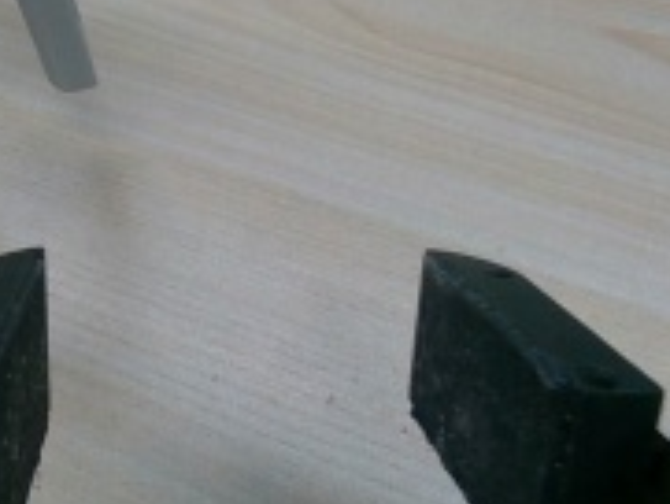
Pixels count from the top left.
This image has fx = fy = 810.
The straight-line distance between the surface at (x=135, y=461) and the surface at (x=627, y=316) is 89mm.
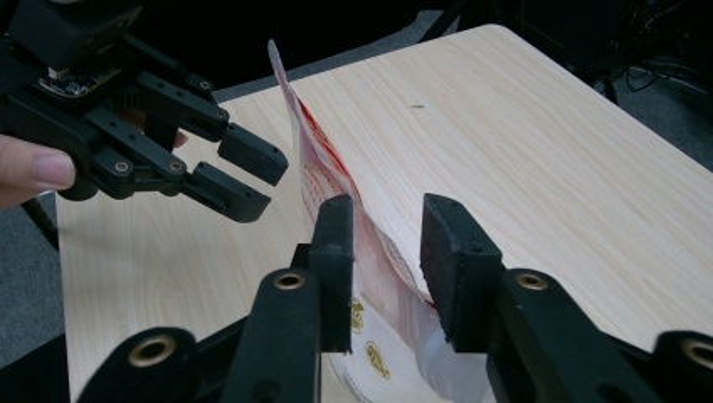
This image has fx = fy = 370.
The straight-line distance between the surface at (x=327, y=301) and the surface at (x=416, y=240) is 253mm.
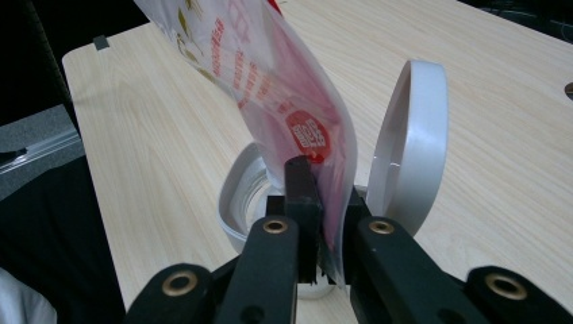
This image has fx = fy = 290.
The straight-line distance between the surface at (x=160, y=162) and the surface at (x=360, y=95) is 248mm.
